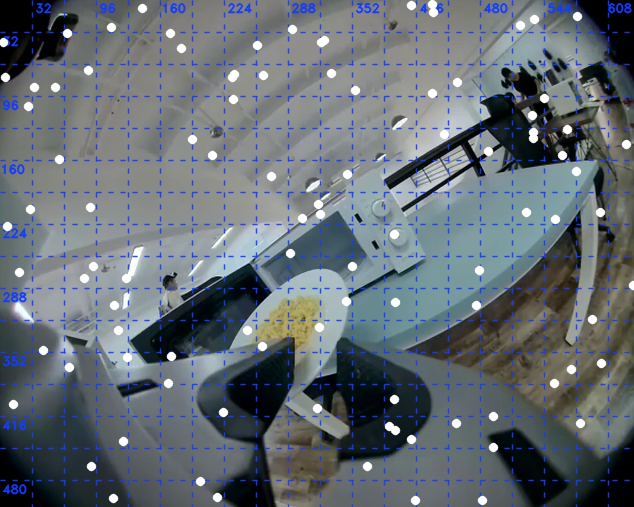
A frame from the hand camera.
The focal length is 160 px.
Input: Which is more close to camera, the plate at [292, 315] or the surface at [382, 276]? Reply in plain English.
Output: Comparing the plate at [292, 315] and the surface at [382, 276], the smaller distance from the camera belongs to the plate at [292, 315].
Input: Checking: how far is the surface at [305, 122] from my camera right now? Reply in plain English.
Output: The surface at [305, 122] has a depth from the camera of 337.8 centimeters.
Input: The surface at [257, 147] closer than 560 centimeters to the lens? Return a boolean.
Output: True
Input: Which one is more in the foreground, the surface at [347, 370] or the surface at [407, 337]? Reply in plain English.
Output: Comparing how far the surface at [347, 370] and the surface at [407, 337] are from the camera, the nearer is the surface at [347, 370].
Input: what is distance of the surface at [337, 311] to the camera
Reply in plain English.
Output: The surface at [337, 311] lies at roughly 12.4 centimeters from the camera.
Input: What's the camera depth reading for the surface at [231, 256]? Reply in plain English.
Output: Measured from the camera, the surface at [231, 256] is 525.4 centimeters away.
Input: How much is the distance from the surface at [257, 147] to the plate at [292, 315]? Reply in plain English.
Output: The 3D distance between the surface at [257, 147] and the plate at [292, 315] comes to 436.0 centimeters.
